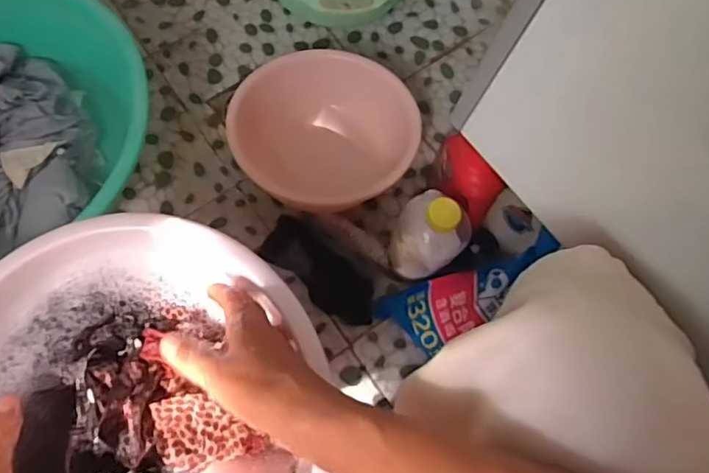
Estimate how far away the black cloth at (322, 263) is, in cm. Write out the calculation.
Edge pixels: (271, 230), (373, 318)
Physical size ≈ 20.1 cm
Size in the image = √((373 − 271)² + (318 − 230)²) = 135 px
Focal length ≈ 570 px
Depth = focal length × physical size ÷ size in the image = 570 × 20.1 ÷ 135 = 84.9 cm
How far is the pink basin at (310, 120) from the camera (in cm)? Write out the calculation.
Edge pixels: (226, 130), (421, 130)
Physical size ≈ 30.7 cm
Size in the image = 421 − 226 = 195 px
Depth = focal length × physical size ÷ size in the image = 570 × 30.7 ÷ 195 = 89.7 cm
